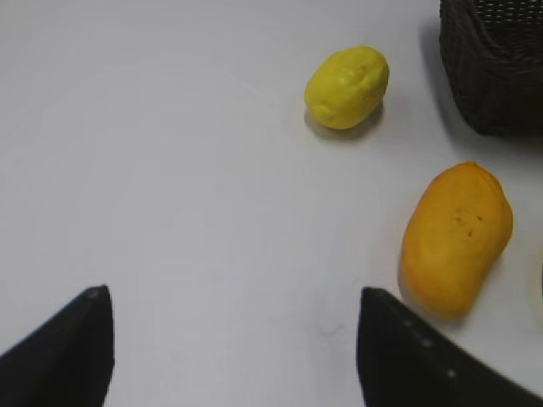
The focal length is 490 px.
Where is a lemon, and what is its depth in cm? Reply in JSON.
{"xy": [348, 87], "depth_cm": 40.9}
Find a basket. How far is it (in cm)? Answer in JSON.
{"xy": [493, 57], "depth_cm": 36.9}
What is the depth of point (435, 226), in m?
0.332
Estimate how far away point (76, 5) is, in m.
0.589
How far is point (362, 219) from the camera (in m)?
0.391
